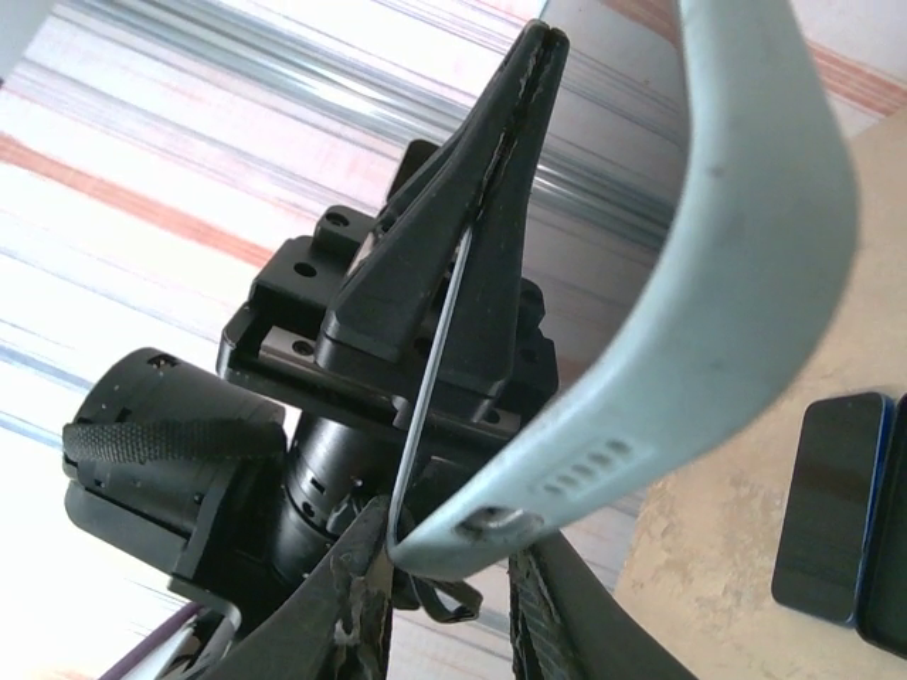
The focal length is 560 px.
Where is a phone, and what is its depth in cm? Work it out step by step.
Position in the image: (842, 446)
Endpoints: (811, 614), (851, 395)
Span in the image = sqrt((851 - 811)^2 + (614 - 395)^2) = 223 px
Actual span: about 14.5 cm
Distance from the camera = focal length * actual span / span in the image = 560 * 14.5 / 223 = 36.4 cm
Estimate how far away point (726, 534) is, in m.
0.465
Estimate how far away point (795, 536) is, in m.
0.380
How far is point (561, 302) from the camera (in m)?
0.731
